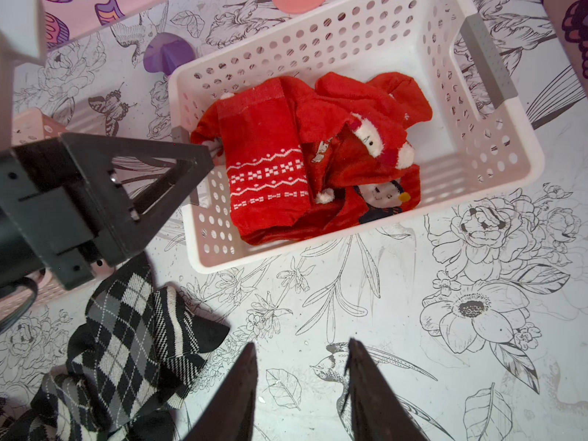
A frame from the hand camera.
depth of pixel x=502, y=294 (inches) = 9.5
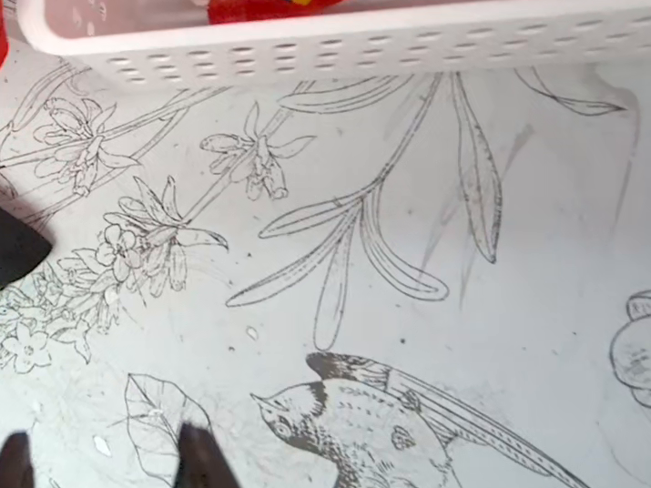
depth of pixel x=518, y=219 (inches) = 10.7
